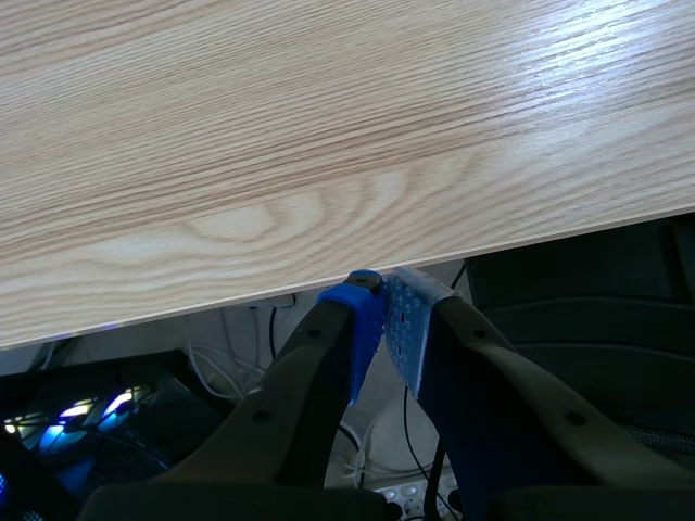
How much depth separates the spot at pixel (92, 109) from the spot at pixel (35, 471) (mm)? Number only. 310
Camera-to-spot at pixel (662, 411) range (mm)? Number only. 333
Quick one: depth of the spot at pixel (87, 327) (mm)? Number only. 177
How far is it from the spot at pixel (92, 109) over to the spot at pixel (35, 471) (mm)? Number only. 507
